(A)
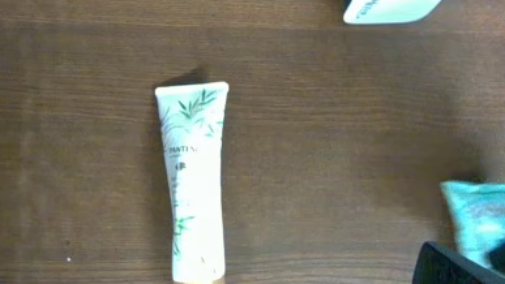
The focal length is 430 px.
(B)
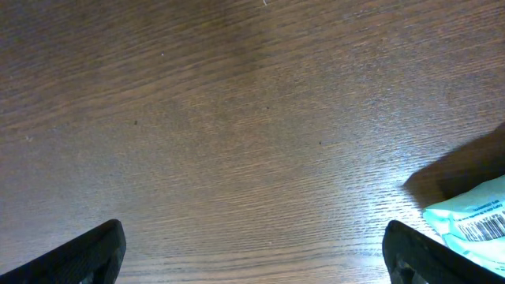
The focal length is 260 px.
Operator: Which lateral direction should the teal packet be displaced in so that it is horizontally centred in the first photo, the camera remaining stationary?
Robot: left
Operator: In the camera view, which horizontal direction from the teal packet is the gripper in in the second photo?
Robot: left
